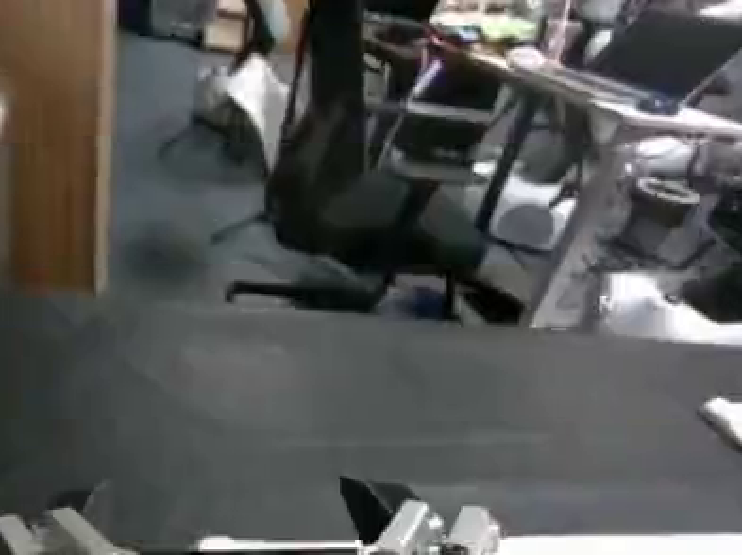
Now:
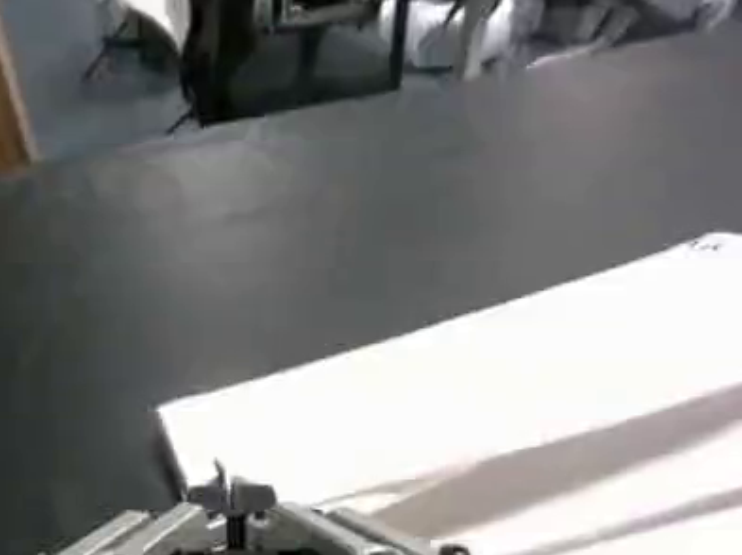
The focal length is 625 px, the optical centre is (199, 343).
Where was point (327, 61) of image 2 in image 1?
[430, 218]
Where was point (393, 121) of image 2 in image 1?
[596, 387]
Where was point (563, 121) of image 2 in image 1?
out of view
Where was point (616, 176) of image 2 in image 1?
out of view
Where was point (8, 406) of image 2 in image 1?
out of view
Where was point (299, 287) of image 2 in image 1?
out of view
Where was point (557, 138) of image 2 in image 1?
out of view
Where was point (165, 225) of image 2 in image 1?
[283, 475]
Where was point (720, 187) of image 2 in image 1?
out of view
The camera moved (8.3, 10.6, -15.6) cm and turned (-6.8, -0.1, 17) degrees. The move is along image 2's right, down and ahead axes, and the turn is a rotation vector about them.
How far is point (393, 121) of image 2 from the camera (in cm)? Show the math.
In image 1: (596, 387)
Lens distortion: small
Without the rotation = (596, 387) rotated by (6.8, 0.1, -17) degrees = (586, 194)
Parallax in x = 586 − 393 = 193 px
Pixels from centre = 586 − 199 = 387 px
Depth = (focal length × move right − pixels from centre × move ahead) / parallax = (625 × 8.3 − 387 × (-15.6)) / 193 = (5187.5 − (-6037.2)) / 193 = 11224.7 / 193 = 58.2 cm
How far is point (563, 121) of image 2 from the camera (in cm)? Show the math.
In image 1: out of view, so can't triangulate
Estimated depth ≈ 54.1 cm
